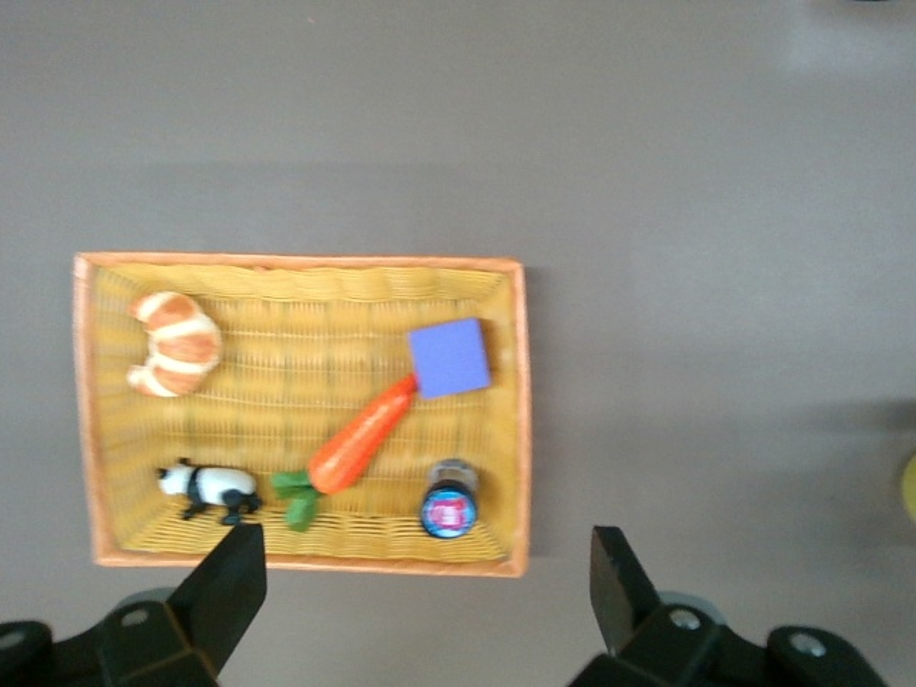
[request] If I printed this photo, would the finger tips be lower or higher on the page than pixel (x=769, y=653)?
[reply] higher
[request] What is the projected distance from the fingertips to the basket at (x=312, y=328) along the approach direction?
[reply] approx. 38.6 centimeters
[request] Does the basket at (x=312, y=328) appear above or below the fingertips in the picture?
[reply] above
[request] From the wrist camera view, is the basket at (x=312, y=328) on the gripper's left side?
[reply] yes
